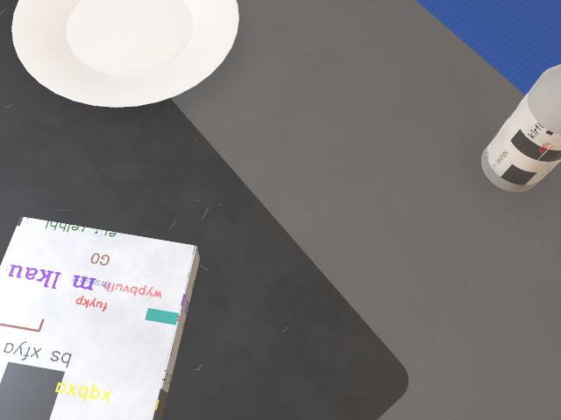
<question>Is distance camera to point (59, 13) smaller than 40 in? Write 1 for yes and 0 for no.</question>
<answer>1</answer>
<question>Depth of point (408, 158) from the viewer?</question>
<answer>20.8 in</answer>
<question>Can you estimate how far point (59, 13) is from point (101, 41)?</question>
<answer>2.4 in</answer>
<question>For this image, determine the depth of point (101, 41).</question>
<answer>22.2 in</answer>
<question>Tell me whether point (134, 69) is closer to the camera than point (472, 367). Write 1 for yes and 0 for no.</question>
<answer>0</answer>
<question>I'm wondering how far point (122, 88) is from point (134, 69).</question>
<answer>1.3 in</answer>
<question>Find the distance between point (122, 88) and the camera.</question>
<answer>20.8 in</answer>
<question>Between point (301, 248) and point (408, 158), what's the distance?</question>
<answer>5.8 in</answer>
